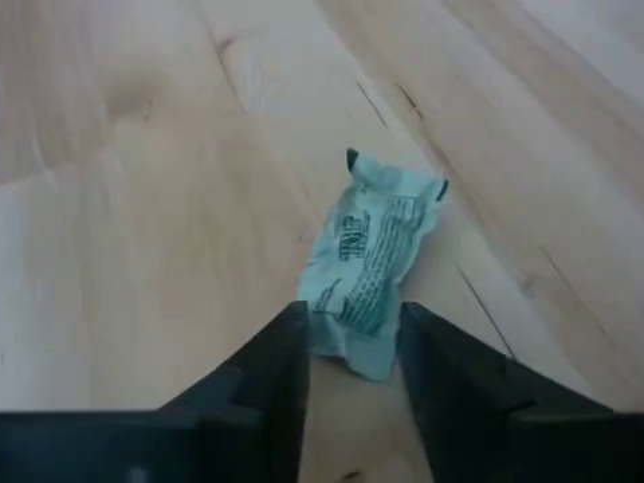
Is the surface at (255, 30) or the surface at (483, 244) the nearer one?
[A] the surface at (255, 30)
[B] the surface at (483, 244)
B
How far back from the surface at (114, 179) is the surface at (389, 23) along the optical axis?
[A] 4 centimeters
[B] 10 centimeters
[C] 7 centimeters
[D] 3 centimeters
D
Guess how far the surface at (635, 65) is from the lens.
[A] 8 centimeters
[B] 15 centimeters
B
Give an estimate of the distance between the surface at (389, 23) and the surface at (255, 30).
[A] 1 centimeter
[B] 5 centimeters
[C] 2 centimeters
B
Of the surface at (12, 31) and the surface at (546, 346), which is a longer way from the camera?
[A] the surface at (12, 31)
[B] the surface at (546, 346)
A
